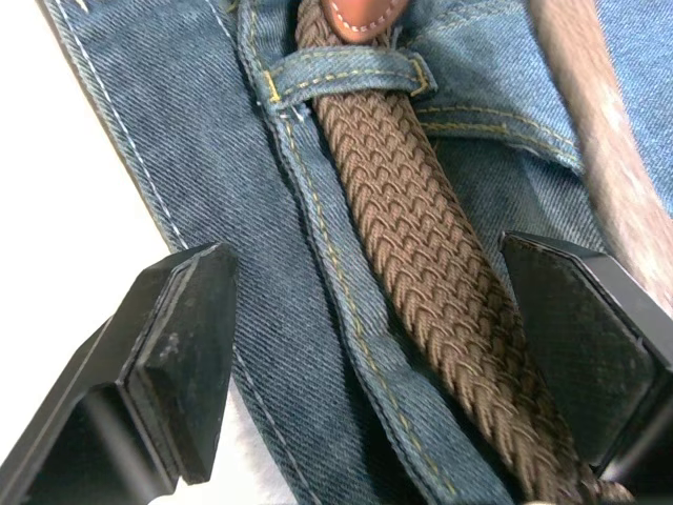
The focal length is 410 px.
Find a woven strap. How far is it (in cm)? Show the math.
Pixel: (456, 310)
Edge pixels: (409, 334), (500, 283)
Span in the image = √((500 − 409)² + (334 − 283)²) = 104 px
Actual span ≈ 2.5 cm
Depth = focal length × actual span ÷ span in the image = 410 × 2.5 ÷ 104 = 9.9 cm
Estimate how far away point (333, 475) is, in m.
0.089
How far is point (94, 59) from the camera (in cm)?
10.6
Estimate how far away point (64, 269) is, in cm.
9.5
